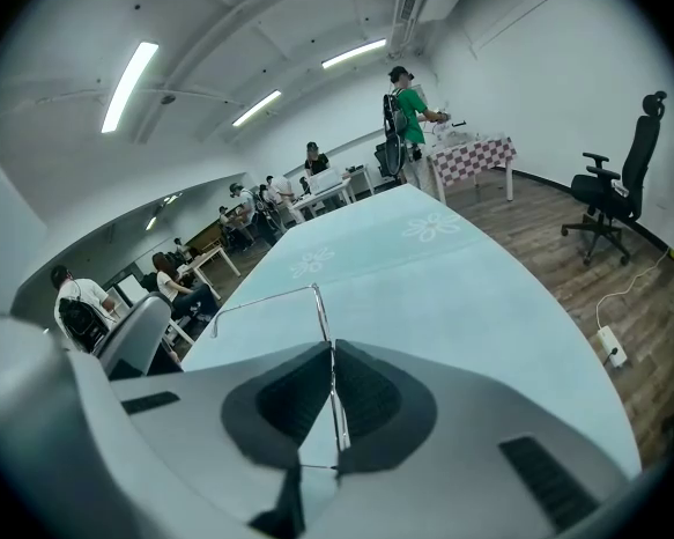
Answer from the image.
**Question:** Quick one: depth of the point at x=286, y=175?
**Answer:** I'd estimate 13.6 ft.

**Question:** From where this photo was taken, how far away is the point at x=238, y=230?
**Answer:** The camera is 14.7 ft from the point at x=238, y=230.

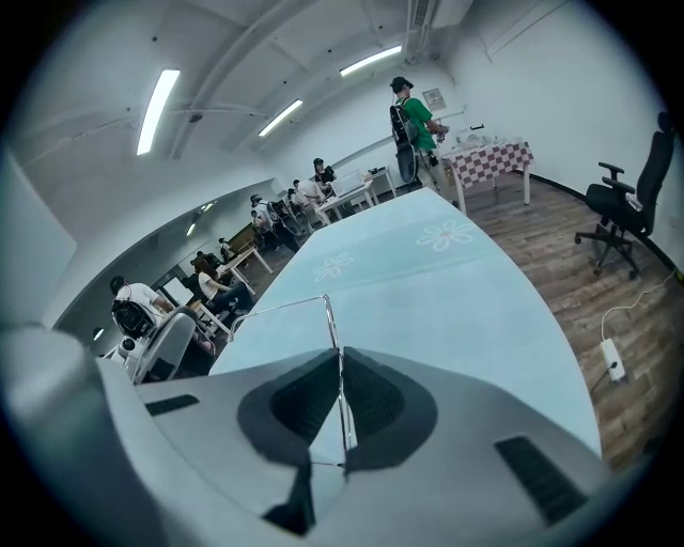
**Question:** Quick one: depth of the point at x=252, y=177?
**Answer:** I'd estimate 12.0 ft.

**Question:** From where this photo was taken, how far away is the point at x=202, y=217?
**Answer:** The camera is 13.2 ft from the point at x=202, y=217.

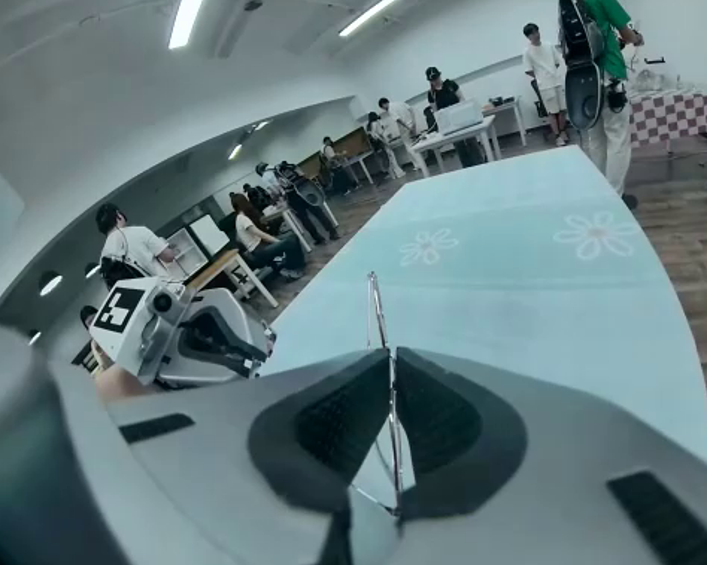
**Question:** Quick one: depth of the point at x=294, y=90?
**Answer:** I'd estimate 10.2 ft.

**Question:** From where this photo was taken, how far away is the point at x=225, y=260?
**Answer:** The camera is 6.6 ft from the point at x=225, y=260.

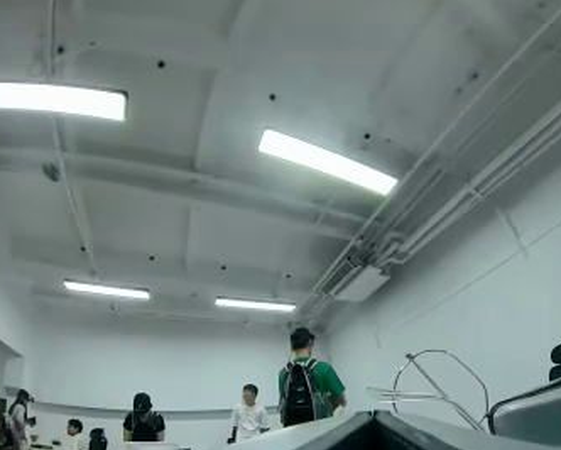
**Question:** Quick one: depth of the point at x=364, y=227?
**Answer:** I'd estimate 9.5 ft.

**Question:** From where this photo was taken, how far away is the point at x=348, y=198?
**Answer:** The camera is 10.5 ft from the point at x=348, y=198.

